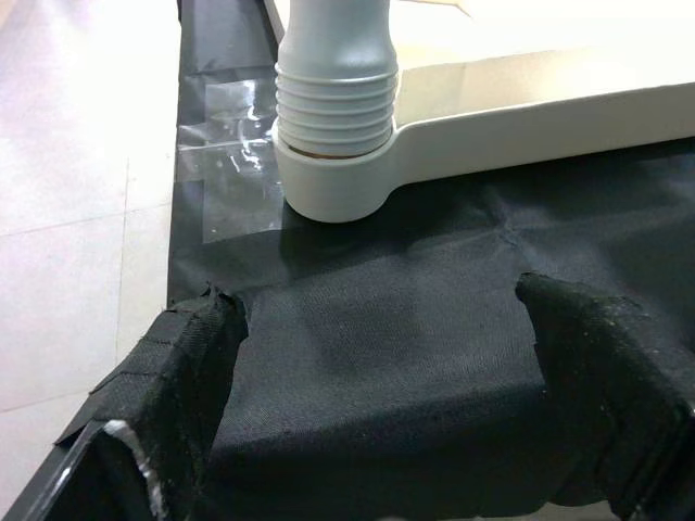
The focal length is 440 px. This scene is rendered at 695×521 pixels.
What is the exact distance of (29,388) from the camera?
35.50 inches

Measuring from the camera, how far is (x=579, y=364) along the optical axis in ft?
0.257

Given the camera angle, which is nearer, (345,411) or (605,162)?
(345,411)

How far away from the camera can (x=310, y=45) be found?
15.5 centimetres

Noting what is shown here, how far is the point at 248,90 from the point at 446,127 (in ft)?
0.502

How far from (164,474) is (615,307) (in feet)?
0.258

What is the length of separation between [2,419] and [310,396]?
101.0 cm

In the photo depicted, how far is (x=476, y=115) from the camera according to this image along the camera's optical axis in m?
0.190

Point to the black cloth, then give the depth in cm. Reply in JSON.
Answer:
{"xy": [413, 359], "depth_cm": 15.7}

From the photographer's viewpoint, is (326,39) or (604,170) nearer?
(326,39)

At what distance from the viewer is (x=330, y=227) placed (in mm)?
200

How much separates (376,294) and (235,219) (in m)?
0.078

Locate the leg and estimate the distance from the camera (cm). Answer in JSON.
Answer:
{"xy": [332, 107], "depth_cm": 16.5}

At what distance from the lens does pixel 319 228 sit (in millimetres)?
200

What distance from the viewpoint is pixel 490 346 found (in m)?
0.159

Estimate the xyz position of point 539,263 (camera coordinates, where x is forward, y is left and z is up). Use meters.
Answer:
(0.184, -0.078, 0.000)

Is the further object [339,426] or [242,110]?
[242,110]

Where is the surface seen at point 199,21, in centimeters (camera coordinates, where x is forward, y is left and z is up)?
(36.0, 12.6, 19.9)

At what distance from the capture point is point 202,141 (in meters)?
0.251
